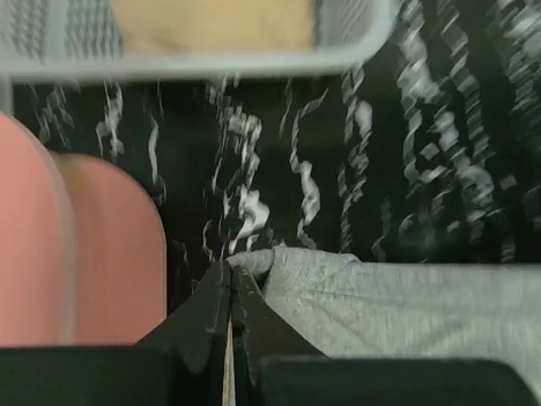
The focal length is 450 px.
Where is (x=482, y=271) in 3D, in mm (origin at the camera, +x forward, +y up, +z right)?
(387, -57, 177)

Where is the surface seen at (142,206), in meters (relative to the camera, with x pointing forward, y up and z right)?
(0.393, -0.003, -0.114)

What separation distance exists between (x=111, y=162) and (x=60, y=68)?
0.116 m

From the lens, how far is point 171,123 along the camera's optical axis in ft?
1.417

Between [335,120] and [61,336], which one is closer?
[61,336]

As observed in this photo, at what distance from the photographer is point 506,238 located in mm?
393

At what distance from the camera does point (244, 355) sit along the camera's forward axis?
0.078 metres

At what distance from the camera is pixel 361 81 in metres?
0.422

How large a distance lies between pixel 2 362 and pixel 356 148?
1.309ft

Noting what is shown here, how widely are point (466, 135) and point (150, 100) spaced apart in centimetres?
29.2

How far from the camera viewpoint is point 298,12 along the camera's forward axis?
1.300 ft

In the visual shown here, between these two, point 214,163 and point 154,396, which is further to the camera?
point 214,163

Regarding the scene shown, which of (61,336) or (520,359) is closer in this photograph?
(61,336)

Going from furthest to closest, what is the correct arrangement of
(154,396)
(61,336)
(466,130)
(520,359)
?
(466,130), (520,359), (61,336), (154,396)

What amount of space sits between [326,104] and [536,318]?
24.8cm

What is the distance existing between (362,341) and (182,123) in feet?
0.839

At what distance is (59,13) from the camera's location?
44.8cm

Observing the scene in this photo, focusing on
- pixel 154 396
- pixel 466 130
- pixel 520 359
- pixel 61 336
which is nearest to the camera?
pixel 154 396

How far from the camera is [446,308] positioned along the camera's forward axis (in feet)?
1.219

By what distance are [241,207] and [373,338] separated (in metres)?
0.160

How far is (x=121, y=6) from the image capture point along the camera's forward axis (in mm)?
425

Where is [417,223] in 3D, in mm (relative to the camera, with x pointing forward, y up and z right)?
(401, -18, 127)

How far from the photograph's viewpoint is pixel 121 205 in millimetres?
394
